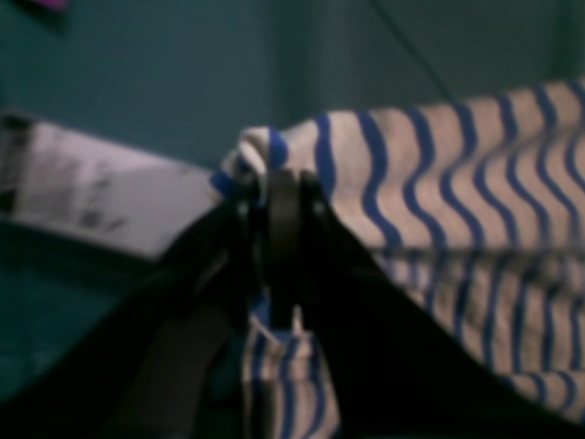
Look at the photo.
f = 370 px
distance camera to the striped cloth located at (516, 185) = 7.9 in
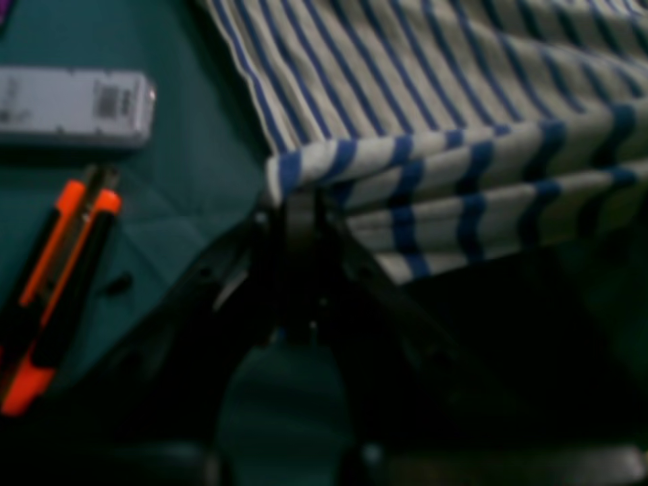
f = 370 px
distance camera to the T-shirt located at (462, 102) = 8.8 in
